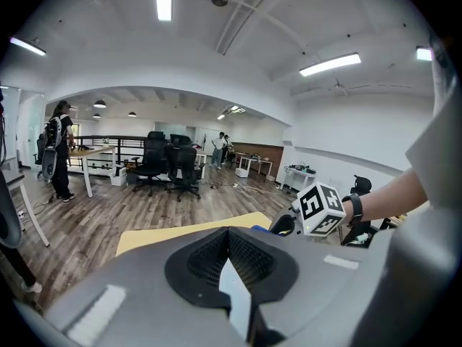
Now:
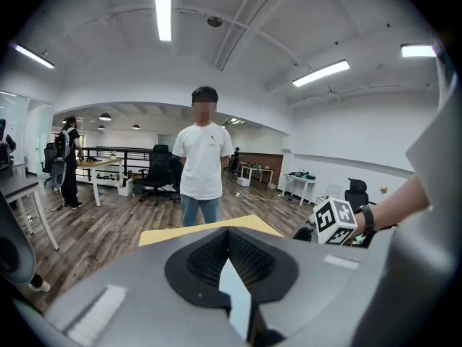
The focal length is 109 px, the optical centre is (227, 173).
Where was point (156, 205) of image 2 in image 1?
[150, 195]
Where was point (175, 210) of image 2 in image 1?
[169, 201]
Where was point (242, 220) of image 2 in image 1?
[242, 219]
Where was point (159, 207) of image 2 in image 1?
[153, 197]
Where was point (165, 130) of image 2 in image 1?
[162, 117]
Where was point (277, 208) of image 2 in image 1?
[275, 201]
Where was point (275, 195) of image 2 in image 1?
[273, 188]
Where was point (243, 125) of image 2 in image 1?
[243, 115]
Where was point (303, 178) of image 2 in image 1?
[303, 171]
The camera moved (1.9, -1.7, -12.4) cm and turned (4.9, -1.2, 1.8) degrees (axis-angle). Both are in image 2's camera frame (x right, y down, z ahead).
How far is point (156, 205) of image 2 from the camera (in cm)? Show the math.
Match in image 1: (150, 195)
Lens distortion: too large to triangulate
Estimated depth ≈ 186.4 cm
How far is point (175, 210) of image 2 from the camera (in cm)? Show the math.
Match in image 1: (169, 201)
Lens distortion: too large to triangulate
Estimated depth ≈ 184.3 cm
